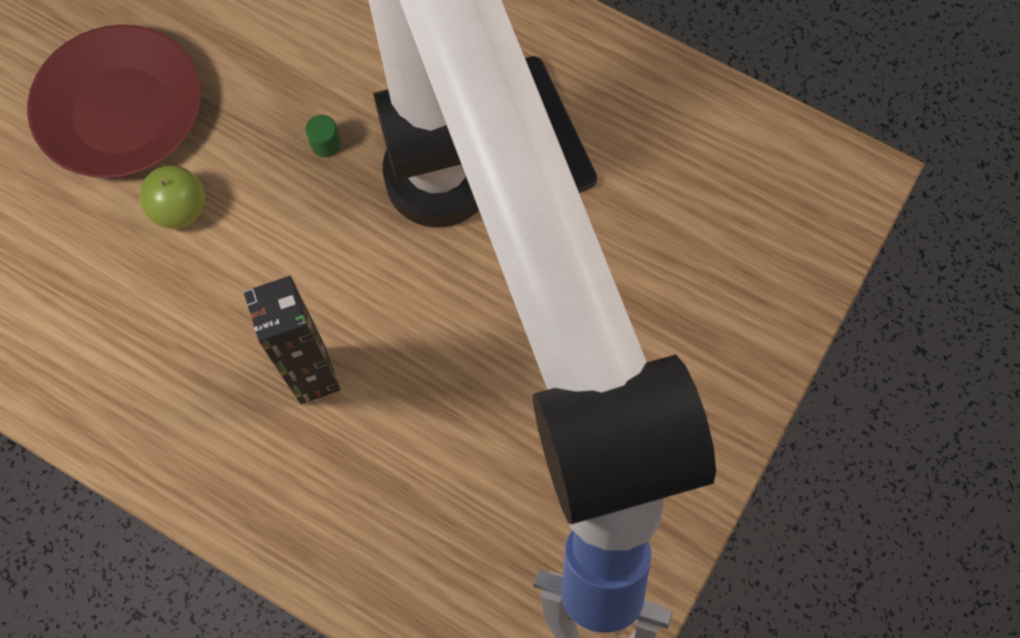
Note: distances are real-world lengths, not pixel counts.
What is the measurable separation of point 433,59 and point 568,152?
440 millimetres

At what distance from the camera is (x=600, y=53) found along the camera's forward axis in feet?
3.921

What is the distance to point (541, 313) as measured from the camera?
2.234 ft

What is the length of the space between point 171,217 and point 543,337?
539 millimetres

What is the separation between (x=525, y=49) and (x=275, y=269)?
337 mm

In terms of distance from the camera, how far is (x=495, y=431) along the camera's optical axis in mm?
1069

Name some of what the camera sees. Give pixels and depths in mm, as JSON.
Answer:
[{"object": "plate", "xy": [113, 100], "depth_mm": 1173}]

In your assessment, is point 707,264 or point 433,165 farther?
point 707,264

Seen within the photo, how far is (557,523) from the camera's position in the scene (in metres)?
1.043

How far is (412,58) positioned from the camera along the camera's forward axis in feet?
3.080

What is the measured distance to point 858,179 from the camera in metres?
1.150

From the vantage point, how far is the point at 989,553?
164.0 cm

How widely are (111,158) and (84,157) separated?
26 millimetres

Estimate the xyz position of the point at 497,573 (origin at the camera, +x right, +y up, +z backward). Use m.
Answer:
(-0.011, -0.221, -1.029)

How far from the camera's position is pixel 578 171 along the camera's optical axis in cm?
114.3

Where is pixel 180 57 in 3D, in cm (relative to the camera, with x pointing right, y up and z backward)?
(-32.6, 25.8, -116.9)

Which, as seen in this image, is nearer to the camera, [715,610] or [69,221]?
[69,221]

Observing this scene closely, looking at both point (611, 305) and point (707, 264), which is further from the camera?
point (707, 264)
